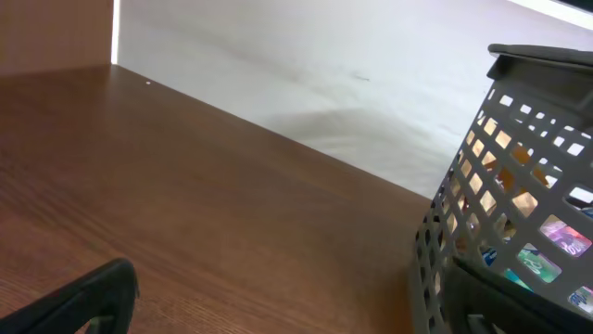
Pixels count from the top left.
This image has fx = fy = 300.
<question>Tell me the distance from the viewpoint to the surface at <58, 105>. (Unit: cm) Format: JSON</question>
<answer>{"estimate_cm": 44.8}</answer>
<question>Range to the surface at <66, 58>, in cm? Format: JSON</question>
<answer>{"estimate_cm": 54.7}</answer>
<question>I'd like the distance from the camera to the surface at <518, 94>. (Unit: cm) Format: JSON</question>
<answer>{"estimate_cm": 25.3}</answer>
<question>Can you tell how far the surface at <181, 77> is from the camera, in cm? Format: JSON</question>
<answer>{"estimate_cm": 63.4}</answer>
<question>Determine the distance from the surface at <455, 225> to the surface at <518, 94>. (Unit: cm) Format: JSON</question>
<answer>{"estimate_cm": 12.7}</answer>
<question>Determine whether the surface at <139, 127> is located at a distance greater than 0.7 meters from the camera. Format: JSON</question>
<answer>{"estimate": false}</answer>
